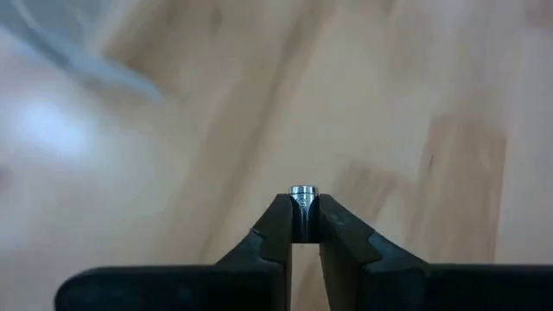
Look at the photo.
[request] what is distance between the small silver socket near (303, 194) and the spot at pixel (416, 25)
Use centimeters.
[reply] 16.3 cm or so.
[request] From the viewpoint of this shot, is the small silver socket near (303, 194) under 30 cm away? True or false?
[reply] true
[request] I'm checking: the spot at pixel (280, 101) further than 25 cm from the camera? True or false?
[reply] false
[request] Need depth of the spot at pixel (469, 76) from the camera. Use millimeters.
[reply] That's 176 mm.
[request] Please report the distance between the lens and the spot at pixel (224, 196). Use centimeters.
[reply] Approximately 15.9 cm.
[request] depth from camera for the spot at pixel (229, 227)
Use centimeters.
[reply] It's about 15.2 cm away.
